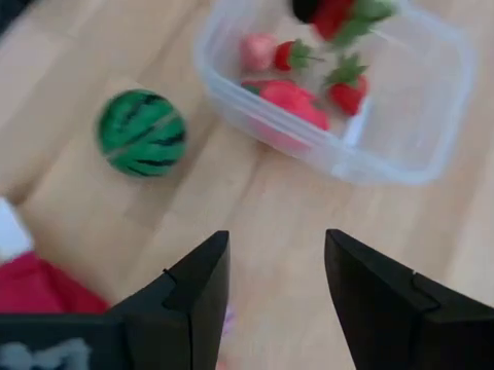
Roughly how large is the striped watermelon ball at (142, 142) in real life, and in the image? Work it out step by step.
Actual size ≈ 5.7 cm
Edges: (142, 89), (142, 176)
Size in the image = 176 - 89 = 87 px
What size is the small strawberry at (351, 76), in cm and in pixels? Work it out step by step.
Actual size ≈ 3.9 cm
Edges: (337, 105), (359, 60)
Size in the image = √((359 - 337)² + (105 - 60)²) = 50 px
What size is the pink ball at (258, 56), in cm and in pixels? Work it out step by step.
Actual size ≈ 2.8 cm
Edges: (258, 34), (258, 71)
Size in the image = 71 - 34 = 37 px
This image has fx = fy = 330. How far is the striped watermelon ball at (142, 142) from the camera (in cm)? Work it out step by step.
Distance = focal length × actual size / size in the image = 330 × 5.7 / 87 = 21.6 cm
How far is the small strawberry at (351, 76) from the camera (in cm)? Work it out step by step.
Distance = focal length × actual size / size in the image = 330 × 3.9 / 50 = 25.7 cm
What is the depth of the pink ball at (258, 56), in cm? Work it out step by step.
Distance = focal length × actual size / size in the image = 330 × 2.8 / 37 = 25.0 cm
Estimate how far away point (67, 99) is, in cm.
26.4
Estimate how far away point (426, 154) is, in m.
0.220
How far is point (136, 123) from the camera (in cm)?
20.8
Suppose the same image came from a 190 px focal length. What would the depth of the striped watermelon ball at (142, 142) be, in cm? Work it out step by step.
Distance = focal length × actual size / size in the image = 190 × 5.7 / 87 = 12.4 cm
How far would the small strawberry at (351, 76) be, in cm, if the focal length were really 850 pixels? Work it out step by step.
Distance = focal length × actual size / size in the image = 850 × 3.9 / 50 = 66.3 cm
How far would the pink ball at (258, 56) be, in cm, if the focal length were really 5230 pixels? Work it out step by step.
Distance = focal length × actual size / size in the image = 5230 × 2.8 / 37 = 395.8 cm
